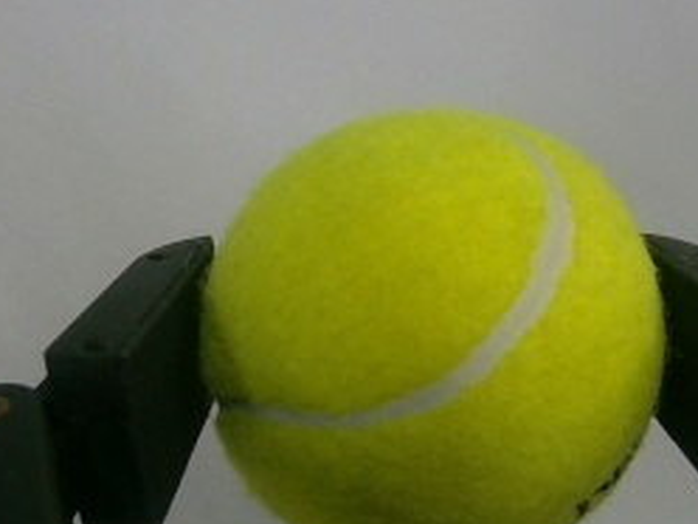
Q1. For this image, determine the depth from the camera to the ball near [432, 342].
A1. Approx. 0.066 meters.

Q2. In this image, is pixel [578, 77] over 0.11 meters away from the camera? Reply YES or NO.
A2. YES.

